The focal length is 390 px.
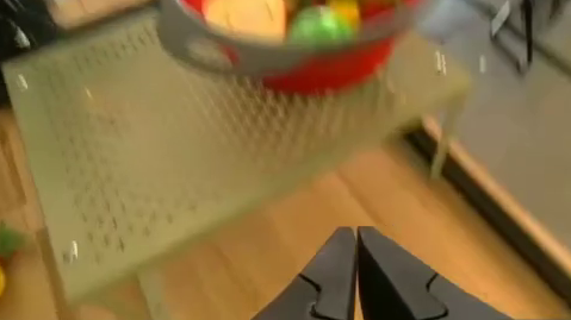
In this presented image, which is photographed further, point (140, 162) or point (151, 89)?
point (151, 89)

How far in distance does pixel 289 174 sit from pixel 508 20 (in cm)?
191.2

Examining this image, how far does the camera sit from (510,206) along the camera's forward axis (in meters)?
0.369

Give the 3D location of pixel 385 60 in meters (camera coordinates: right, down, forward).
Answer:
(0.078, -0.078, 0.296)

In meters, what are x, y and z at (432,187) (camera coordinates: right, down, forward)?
(0.161, 0.030, 0.410)

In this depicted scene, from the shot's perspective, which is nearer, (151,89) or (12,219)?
(151,89)

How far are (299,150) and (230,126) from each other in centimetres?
5.6

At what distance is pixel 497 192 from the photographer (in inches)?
14.98

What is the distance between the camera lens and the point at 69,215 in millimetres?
263

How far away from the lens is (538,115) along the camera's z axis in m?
1.427

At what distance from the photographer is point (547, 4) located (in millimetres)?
1451

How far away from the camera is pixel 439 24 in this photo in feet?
5.782

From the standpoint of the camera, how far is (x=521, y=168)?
131.0 cm

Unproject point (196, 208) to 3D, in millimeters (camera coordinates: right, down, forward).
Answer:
(-57, 32, 256)

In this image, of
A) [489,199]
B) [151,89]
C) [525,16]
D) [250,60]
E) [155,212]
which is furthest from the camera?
[525,16]

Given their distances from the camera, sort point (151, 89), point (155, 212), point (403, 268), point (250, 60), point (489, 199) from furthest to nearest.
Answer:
point (489, 199) → point (151, 89) → point (155, 212) → point (250, 60) → point (403, 268)

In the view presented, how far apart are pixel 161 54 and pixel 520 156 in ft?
4.566

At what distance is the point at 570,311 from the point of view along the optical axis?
0.325 m

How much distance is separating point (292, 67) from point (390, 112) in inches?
3.94

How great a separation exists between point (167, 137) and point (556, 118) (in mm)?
1609

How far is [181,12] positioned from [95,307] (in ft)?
0.967

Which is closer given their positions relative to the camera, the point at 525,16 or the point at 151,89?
the point at 151,89

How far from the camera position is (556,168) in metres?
1.297
